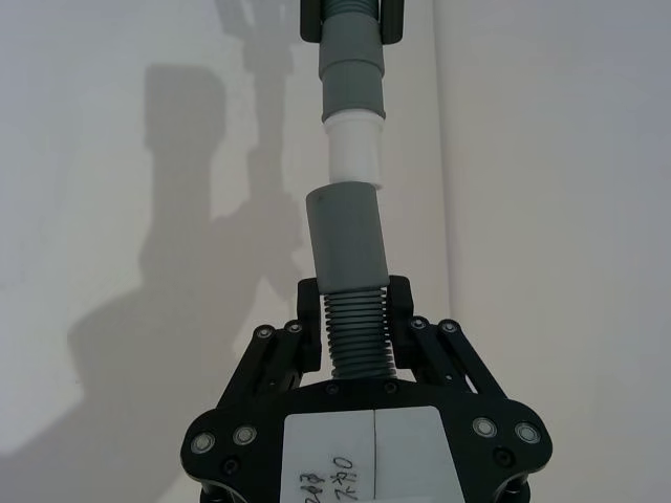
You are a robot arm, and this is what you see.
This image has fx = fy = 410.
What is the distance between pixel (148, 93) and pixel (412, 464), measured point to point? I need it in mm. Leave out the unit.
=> 239
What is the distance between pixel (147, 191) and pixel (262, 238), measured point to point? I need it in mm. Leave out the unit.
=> 76
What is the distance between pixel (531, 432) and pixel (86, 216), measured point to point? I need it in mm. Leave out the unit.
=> 219
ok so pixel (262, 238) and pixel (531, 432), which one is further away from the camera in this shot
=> pixel (262, 238)
